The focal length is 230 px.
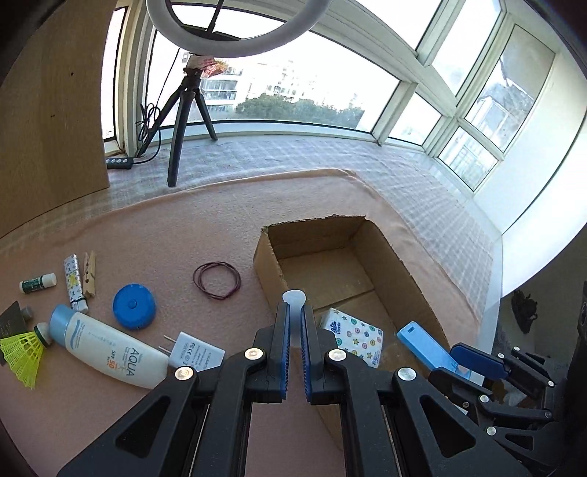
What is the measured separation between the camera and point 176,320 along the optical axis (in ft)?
0.677

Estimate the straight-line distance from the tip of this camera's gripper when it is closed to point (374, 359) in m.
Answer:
0.143

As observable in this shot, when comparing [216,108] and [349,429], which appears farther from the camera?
[216,108]

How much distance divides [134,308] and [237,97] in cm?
50.1

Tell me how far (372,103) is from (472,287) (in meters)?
0.719

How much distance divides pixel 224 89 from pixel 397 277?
52.2 cm

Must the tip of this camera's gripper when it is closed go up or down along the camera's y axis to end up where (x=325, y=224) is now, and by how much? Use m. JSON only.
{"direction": "up", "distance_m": 0.070}

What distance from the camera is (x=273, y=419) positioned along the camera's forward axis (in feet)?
0.580

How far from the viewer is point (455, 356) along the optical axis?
0.457 feet

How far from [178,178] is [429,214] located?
65.6cm

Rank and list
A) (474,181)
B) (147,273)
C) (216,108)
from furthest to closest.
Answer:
(474,181) → (216,108) → (147,273)

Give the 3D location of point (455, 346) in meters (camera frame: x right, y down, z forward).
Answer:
(0.133, 0.078, 0.142)

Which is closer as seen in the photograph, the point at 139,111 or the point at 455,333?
the point at 139,111

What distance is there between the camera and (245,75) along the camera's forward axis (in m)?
0.403

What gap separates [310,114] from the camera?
0.606 m

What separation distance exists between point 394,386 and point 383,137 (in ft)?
3.235

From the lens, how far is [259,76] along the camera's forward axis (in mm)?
424

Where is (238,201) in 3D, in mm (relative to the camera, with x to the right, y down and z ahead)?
(-87, -79, 340)

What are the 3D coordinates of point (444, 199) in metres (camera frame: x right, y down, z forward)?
(0.621, -0.221, 0.771)

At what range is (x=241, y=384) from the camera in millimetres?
63

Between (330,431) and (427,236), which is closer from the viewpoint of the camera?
(330,431)

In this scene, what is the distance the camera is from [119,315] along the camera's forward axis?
0.172 meters

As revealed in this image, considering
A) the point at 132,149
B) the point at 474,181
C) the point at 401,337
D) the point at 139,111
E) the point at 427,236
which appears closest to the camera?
the point at 401,337

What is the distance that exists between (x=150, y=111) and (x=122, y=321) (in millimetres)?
345

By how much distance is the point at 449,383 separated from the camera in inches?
4.31

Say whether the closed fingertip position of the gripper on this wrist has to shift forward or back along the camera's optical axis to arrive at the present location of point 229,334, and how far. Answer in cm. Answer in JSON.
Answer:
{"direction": "forward", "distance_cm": 8.8}

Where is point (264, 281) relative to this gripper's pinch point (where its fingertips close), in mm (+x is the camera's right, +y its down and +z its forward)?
(-33, -2, 121)
